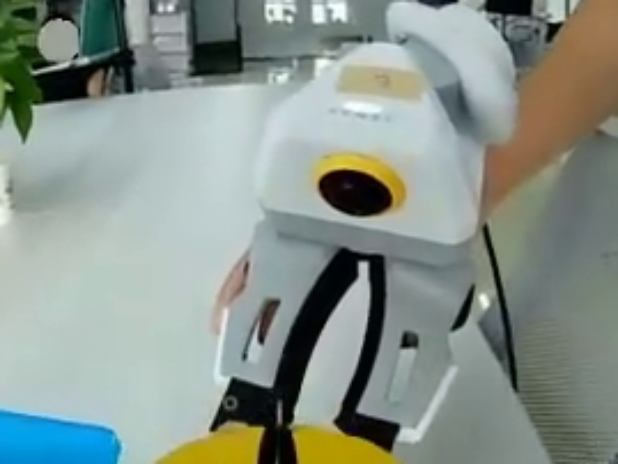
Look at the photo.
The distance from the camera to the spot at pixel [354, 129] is 13.4 centimetres.
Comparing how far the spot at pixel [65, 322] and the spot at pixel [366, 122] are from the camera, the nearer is the spot at pixel [366, 122].
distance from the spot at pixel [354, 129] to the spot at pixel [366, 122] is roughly 0.4 centimetres
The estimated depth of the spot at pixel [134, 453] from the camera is 24.1 centimetres.
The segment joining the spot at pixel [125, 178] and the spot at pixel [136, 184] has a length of 4.3 centimetres.
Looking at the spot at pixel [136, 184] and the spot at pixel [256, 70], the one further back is the spot at pixel [256, 70].
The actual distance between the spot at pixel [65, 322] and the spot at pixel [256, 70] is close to 497.3 centimetres.
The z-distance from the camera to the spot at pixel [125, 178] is 70.1 centimetres.
